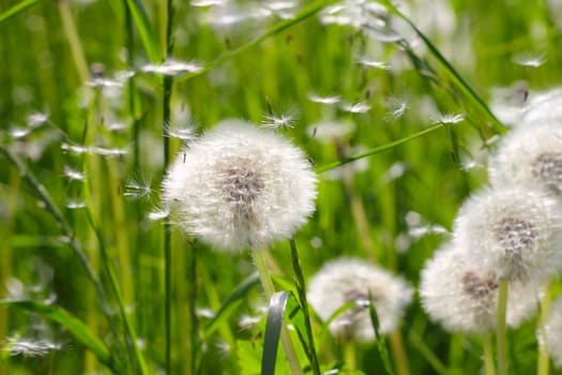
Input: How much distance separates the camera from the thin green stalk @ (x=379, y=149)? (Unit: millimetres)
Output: 374 millimeters
